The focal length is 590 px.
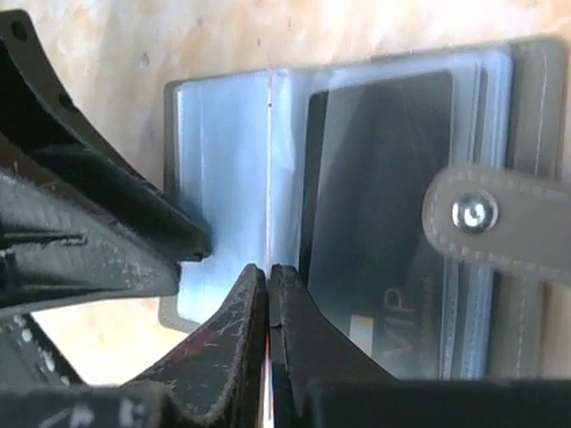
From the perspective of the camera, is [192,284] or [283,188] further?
[192,284]

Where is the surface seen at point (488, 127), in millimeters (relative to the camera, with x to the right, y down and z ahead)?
(52, -22, 150)

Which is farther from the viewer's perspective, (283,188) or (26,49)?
(26,49)

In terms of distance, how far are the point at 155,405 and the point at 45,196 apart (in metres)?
0.172

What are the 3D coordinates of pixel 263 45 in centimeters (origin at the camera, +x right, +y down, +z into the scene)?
(-0.9, -6.5, 22.4)

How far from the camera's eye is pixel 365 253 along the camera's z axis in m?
0.174

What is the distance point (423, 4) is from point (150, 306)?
0.173 meters

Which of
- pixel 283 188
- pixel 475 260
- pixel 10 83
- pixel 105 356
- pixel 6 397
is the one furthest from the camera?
pixel 105 356

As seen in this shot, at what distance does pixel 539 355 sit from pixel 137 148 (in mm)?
202

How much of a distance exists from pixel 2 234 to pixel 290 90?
11.2 cm

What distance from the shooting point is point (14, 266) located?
8.35 inches

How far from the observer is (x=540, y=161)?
145 millimetres

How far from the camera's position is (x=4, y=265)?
21.3 cm

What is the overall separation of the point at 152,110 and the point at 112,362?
0.124 metres

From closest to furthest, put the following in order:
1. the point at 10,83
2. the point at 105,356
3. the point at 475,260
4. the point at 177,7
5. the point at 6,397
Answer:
1. the point at 6,397
2. the point at 475,260
3. the point at 10,83
4. the point at 177,7
5. the point at 105,356

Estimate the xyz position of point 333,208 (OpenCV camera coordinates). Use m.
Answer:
(0.015, -0.002, 0.183)

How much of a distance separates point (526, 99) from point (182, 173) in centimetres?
13.8

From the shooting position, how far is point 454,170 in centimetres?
13.5

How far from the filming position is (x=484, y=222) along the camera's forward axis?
13.3 cm

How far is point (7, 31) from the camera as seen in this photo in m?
0.220

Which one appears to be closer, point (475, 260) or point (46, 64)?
point (475, 260)

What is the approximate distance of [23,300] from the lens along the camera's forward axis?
0.212 metres

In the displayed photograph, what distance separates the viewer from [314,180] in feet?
0.619
